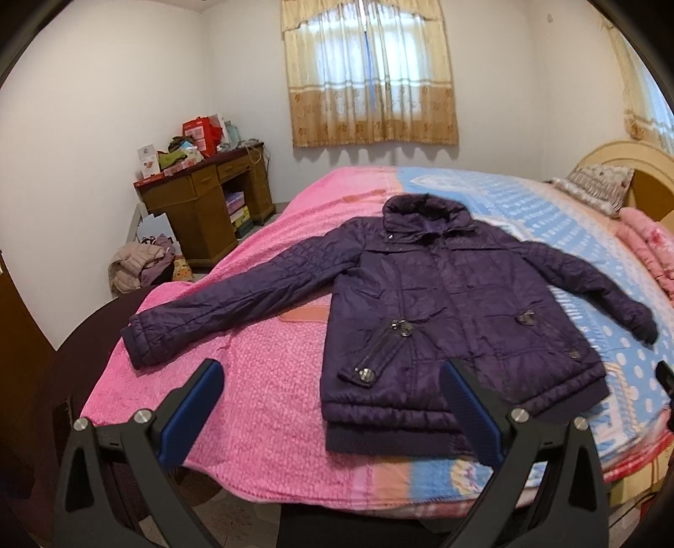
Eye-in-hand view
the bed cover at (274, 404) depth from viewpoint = 30 cm
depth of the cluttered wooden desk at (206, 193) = 152 cm
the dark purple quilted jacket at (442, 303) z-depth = 36 cm
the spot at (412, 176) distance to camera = 110 cm
